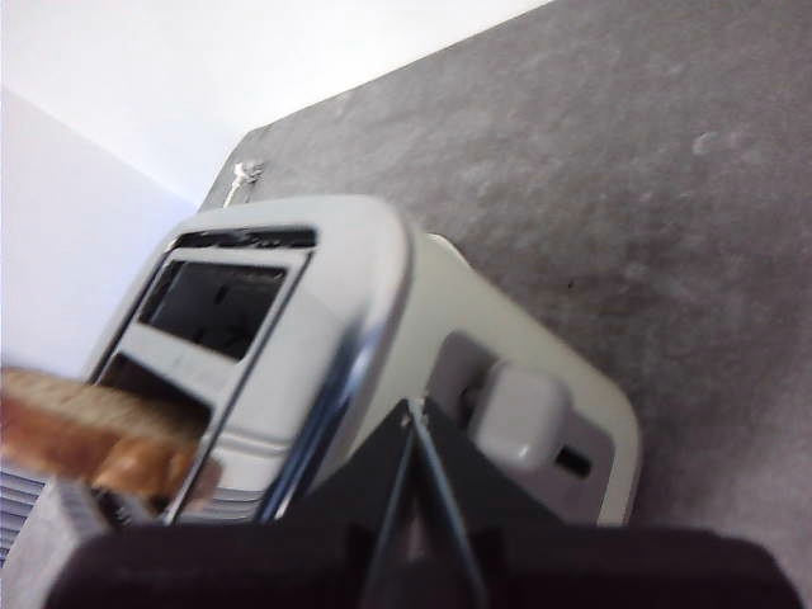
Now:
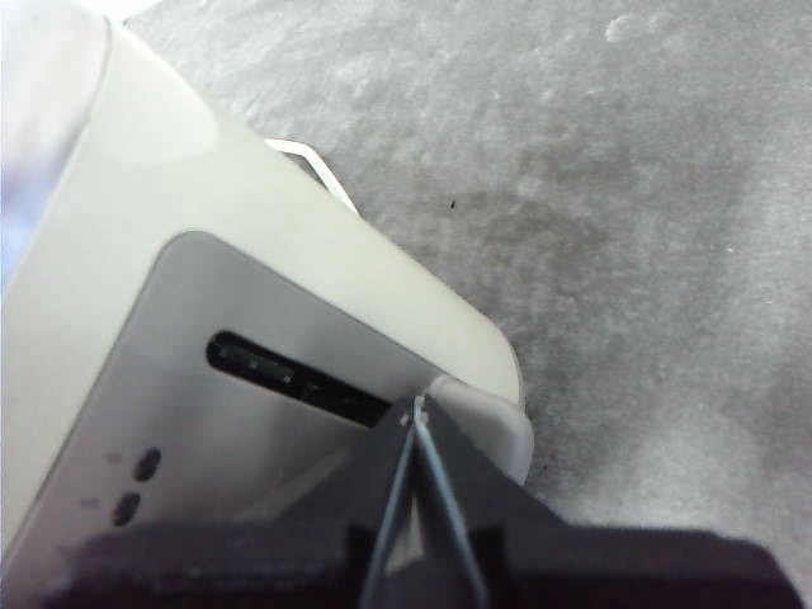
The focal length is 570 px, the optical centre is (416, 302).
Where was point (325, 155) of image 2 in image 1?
[457, 244]
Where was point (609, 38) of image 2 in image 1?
[697, 151]
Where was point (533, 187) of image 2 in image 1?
[639, 271]
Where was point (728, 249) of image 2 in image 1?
[802, 323]
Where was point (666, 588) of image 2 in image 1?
on the gripper
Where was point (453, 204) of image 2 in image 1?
[570, 285]
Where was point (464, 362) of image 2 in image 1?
[595, 410]
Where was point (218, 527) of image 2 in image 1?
on the gripper
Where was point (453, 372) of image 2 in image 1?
[587, 417]
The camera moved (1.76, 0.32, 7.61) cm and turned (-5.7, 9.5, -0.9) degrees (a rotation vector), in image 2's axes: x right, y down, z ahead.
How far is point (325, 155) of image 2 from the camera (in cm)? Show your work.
Match in image 1: (457, 244)
Lens distortion: small
Without the rotation = (457, 244) rotated by (5.7, -9.5, 0.9) degrees = (363, 186)
Parallax in x = 363 − 325 = 38 px
Pixels from centre = 363 − 416 = -53 px
Depth = (focal length × move right − pixels from centre × move ahead) ÷ parallax = (570 × 1.76 − (-53) × 7.61) ÷ 38 = (1003.2 − (-403.33)) ÷ 38 = 1406.53 ÷ 38 = 37.0 cm
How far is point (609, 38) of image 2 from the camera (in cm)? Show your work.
Match in image 1: (697, 151)
Lens distortion: small
Without the rotation = (697, 151) rotated by (5.7, -9.5, 0.9) degrees = (597, 104)
Parallax in y = 104 − 38 = 66 px
Pixels from centre = 104 − 302 = -198 px
Depth = (focal length × move down − pixels from centre × move ahead) ÷ parallax = (570 × 0.32 − (-198) × 7.61) ÷ 66 = (182.4 − (-1506.78)) ÷ 66 = 1689.18 ÷ 66 = 25.6 cm
